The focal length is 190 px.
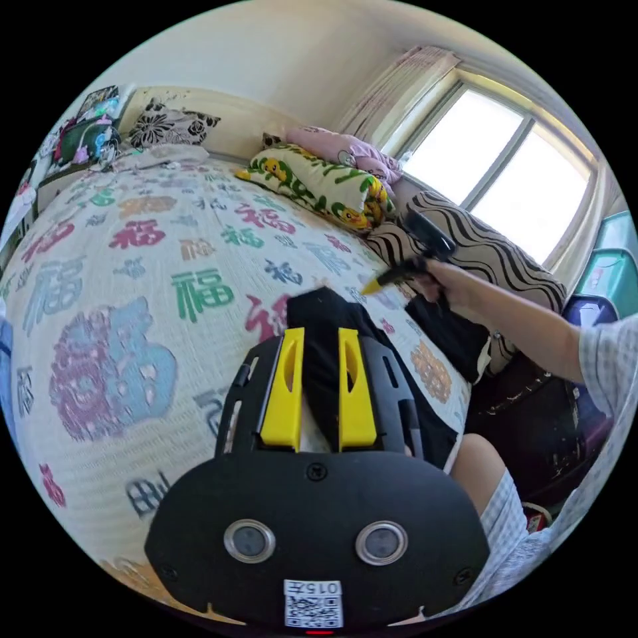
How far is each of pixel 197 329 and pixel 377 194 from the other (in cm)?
99.8

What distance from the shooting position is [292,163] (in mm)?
753

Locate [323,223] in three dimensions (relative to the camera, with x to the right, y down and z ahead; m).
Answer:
(0.016, -0.473, 0.791)

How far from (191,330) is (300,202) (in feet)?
3.013

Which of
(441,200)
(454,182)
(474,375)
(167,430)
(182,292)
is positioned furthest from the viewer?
(454,182)

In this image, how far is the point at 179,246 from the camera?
0.261 metres

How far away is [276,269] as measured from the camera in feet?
1.136

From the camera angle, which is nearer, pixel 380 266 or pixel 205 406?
pixel 205 406

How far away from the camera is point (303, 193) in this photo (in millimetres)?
830

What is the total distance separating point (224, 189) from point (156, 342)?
67.9 centimetres

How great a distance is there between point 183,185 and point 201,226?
0.374 meters

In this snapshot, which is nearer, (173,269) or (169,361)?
(169,361)

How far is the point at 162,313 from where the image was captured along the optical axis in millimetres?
182

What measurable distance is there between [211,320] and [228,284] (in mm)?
77

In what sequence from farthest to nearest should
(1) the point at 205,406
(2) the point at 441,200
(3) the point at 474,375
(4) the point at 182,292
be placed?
(2) the point at 441,200 > (3) the point at 474,375 > (4) the point at 182,292 > (1) the point at 205,406

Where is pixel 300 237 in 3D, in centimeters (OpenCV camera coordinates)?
(-6.0, -26.6, 52.4)

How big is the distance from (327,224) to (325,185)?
207 millimetres

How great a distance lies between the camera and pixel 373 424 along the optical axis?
64mm

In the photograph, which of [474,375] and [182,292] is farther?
[474,375]

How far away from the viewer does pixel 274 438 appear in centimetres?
6.0

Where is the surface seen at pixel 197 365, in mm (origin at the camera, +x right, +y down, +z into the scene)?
(-133, 43, 174)

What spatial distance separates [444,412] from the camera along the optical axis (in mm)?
330

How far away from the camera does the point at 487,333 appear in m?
0.593
